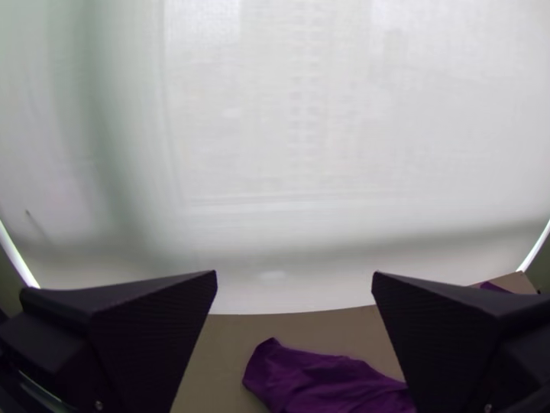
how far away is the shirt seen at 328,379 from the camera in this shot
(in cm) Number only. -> 39.2
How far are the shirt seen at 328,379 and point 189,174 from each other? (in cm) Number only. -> 44.0
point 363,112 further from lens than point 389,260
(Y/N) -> N
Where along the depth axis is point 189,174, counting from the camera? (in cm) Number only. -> 44.2
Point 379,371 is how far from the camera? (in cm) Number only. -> 42.0
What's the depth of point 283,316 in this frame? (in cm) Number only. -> 55.0
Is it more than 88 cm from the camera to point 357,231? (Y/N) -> N
